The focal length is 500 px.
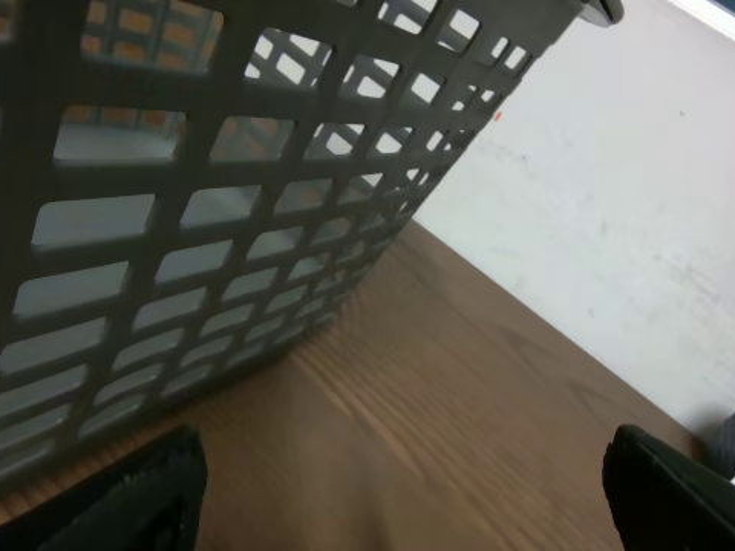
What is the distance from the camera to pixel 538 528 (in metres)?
0.338

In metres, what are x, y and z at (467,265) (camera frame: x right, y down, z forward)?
(0.128, -0.013, 0.625)

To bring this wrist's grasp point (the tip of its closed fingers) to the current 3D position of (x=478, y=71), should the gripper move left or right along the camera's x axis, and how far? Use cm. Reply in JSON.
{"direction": "right", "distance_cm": 4.0}

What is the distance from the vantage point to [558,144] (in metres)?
0.553

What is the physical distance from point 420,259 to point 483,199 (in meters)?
0.117

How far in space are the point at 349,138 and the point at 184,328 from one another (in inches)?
3.63

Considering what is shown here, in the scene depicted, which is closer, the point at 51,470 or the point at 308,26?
the point at 308,26

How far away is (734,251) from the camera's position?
1.644ft

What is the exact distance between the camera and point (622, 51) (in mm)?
499

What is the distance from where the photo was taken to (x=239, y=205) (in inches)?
6.00

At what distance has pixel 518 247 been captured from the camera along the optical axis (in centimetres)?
60.7

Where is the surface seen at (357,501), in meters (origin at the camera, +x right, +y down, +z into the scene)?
(-0.005, 0.132, 0.290)

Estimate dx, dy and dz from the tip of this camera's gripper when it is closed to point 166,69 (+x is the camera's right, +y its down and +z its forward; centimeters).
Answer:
(-4.5, -7.4, 0.5)

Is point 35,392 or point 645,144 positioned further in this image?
point 645,144

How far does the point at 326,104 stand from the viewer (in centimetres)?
14.5

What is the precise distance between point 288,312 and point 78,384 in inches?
4.29

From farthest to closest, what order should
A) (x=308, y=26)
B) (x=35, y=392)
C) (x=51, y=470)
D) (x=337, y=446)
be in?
(x=337, y=446), (x=51, y=470), (x=35, y=392), (x=308, y=26)

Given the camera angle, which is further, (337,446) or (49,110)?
(337,446)

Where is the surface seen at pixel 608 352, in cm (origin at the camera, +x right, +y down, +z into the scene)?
(29.7, 9.5, 59.1)

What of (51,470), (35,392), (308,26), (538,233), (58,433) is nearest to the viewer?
(308,26)

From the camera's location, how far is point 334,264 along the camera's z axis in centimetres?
25.4

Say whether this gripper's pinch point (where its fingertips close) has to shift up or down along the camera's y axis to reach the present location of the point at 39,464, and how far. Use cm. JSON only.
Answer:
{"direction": "down", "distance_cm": 3.9}

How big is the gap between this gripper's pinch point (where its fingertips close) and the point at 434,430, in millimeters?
286

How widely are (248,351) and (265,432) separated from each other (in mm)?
63

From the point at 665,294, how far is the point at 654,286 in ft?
0.047

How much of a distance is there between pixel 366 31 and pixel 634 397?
22.80 inches

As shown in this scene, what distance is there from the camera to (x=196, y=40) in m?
0.380
